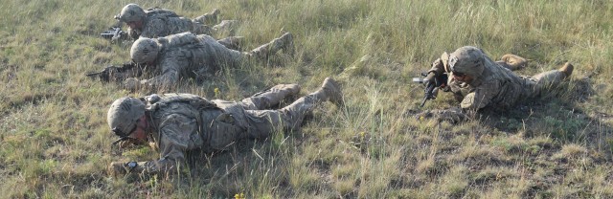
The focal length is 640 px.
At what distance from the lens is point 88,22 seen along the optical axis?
430 inches

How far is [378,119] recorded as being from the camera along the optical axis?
23.0 feet

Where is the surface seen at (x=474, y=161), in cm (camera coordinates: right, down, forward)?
(160, 59, 609)

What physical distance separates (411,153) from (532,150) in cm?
118

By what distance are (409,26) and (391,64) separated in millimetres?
847

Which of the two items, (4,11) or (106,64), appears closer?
(106,64)

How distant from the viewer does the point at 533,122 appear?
679 centimetres

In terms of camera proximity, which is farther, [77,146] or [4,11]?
[4,11]

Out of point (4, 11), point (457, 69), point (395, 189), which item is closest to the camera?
point (395, 189)

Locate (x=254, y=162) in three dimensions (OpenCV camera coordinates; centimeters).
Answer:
(-49, 59, 605)

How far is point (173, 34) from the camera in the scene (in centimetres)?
896

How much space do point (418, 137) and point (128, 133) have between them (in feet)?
9.32

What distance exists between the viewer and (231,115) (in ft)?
20.6

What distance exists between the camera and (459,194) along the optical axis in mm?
5523

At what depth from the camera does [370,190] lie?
546cm

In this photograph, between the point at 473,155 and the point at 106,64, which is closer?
the point at 473,155

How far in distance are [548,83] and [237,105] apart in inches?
141

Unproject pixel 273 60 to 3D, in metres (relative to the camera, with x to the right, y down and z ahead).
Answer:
(-0.46, -0.54, 8.84)

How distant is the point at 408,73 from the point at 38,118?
448 cm

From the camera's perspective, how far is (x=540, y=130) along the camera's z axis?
259 inches

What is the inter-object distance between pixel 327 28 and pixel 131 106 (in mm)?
4695

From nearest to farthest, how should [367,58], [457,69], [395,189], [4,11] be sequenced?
1. [395,189]
2. [457,69]
3. [367,58]
4. [4,11]

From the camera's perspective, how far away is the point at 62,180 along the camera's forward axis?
5.79 meters
